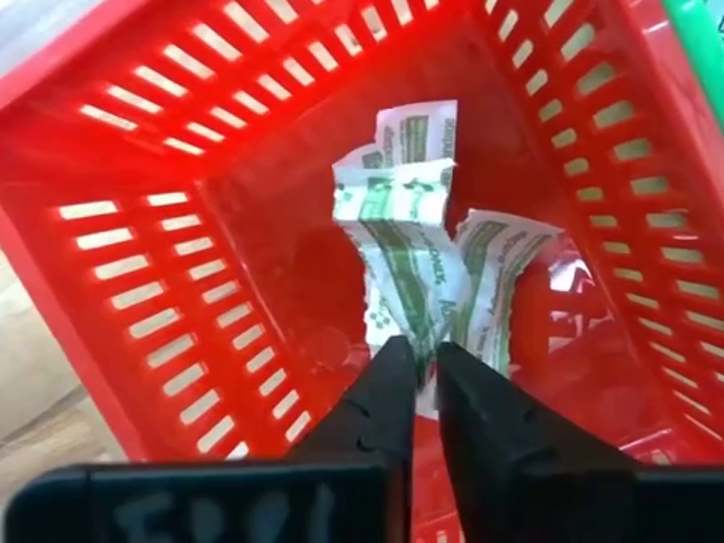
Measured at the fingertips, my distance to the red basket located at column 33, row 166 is 3.5in.
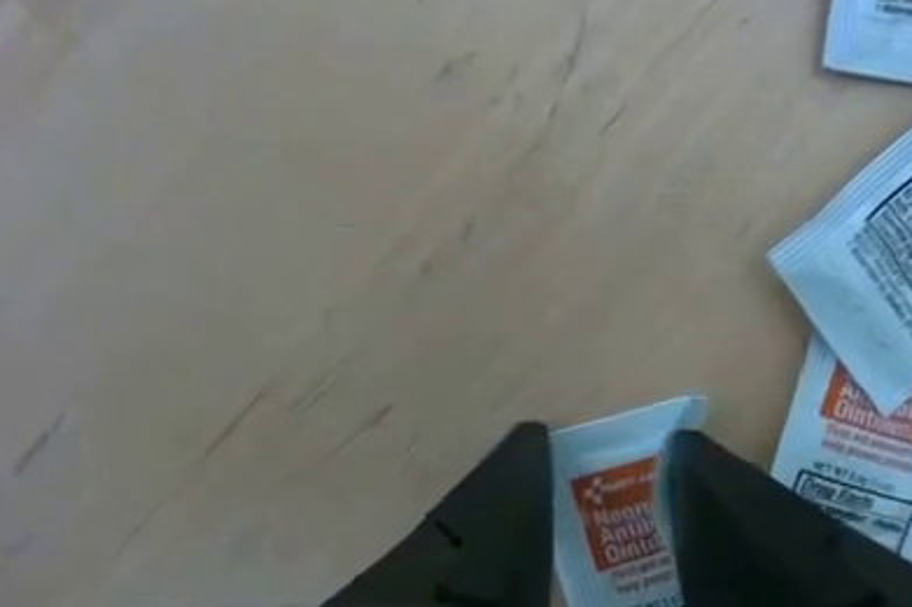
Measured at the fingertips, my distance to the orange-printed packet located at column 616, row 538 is 0.5in.
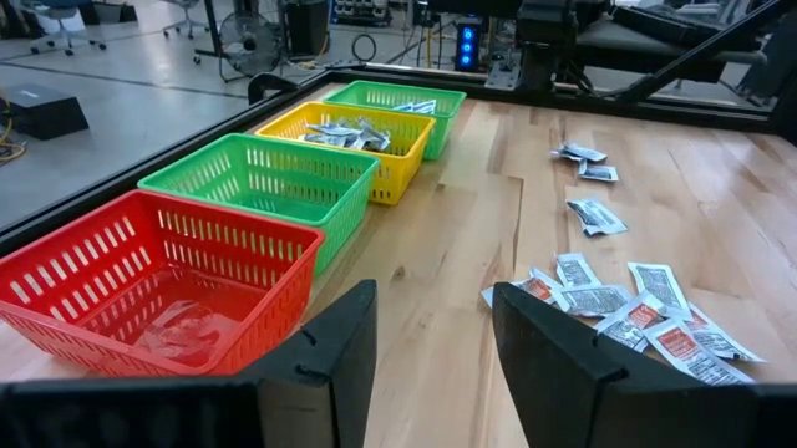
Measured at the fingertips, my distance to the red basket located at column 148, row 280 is 11.0in.
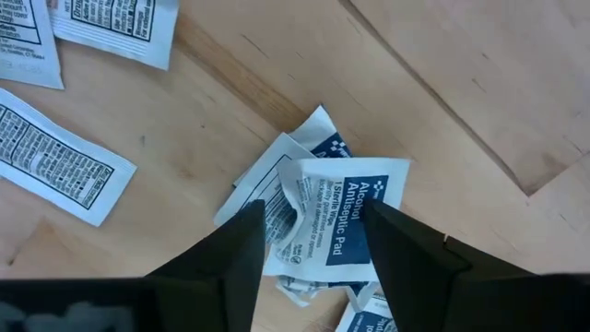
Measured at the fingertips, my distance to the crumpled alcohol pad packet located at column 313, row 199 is 0.4in.
